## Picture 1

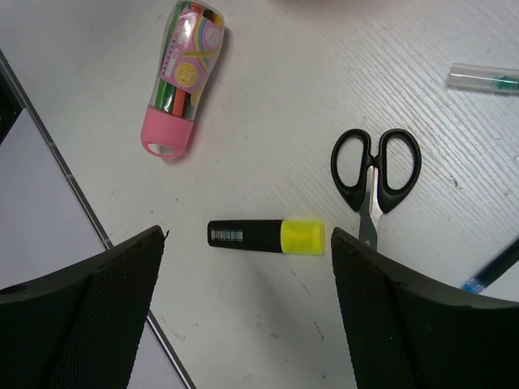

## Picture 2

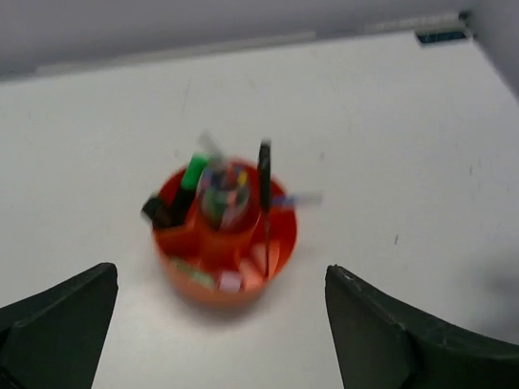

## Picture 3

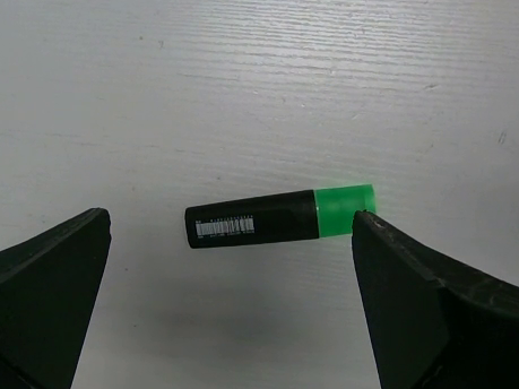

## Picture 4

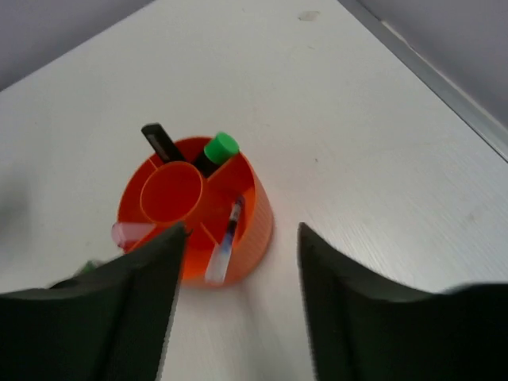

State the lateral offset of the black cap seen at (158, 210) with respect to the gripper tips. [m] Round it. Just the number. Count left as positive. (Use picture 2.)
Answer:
+0.07
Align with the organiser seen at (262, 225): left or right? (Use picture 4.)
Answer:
right
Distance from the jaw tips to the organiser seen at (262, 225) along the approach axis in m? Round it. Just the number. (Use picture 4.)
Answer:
0.09
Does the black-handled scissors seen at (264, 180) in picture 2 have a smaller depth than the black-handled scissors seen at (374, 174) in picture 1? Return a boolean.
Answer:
False
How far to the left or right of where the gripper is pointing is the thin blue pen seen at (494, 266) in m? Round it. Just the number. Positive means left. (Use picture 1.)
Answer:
-0.16
